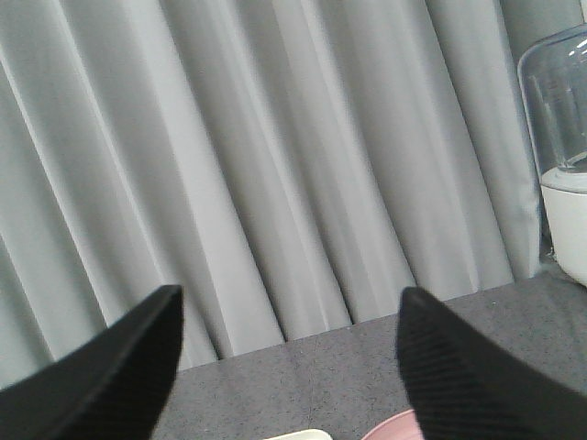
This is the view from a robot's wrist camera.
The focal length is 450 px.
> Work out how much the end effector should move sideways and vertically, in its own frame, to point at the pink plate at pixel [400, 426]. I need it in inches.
Right by 4.7 inches, down by 13.0 inches.
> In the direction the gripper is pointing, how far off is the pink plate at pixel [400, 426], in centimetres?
About 27.5 centimetres.
